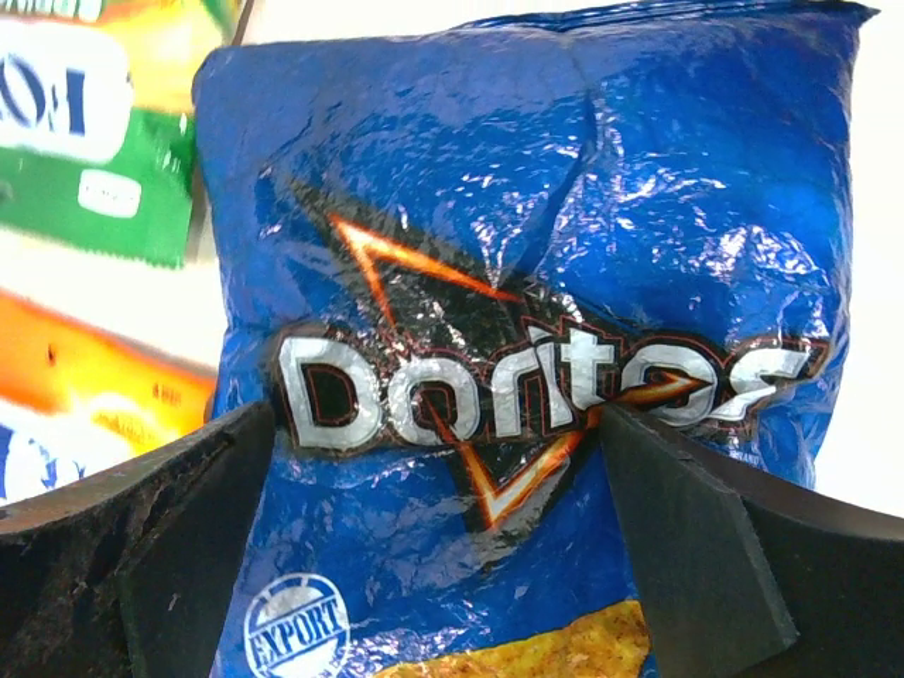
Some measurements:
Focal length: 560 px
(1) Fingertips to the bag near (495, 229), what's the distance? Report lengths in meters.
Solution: About 0.053 m.
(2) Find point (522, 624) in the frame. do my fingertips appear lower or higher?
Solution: Higher.
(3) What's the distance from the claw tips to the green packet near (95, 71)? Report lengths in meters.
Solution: About 0.139 m.
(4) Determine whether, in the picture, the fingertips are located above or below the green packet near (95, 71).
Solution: Below.
